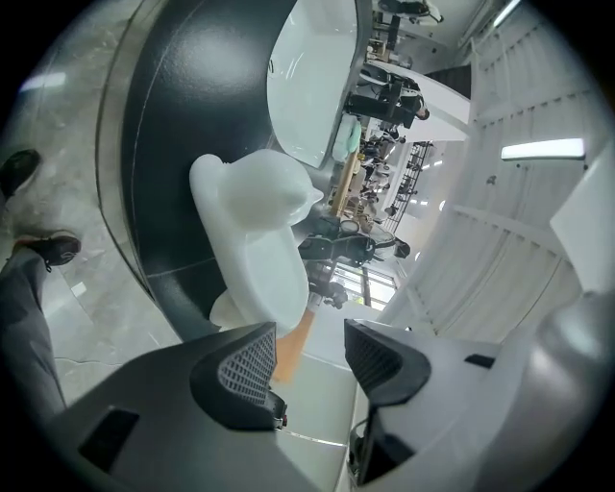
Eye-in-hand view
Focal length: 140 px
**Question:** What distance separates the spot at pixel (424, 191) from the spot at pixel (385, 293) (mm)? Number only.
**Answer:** 5497

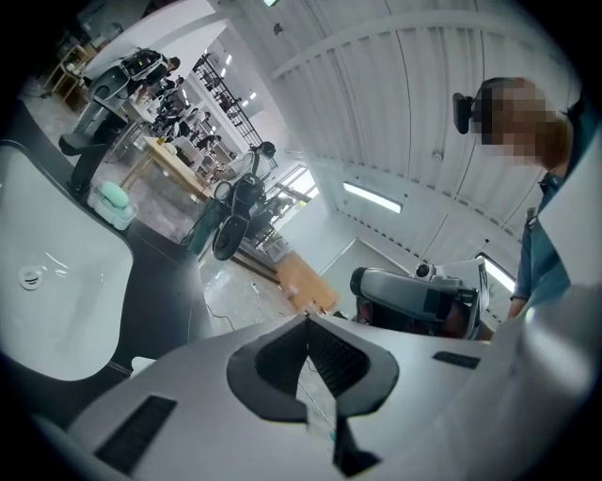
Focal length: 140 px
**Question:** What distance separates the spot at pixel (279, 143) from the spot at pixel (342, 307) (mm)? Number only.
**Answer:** 8234

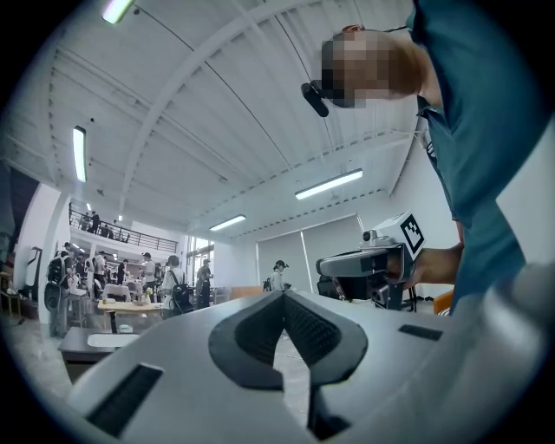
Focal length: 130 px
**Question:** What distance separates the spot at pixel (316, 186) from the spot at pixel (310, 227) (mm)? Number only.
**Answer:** 1902

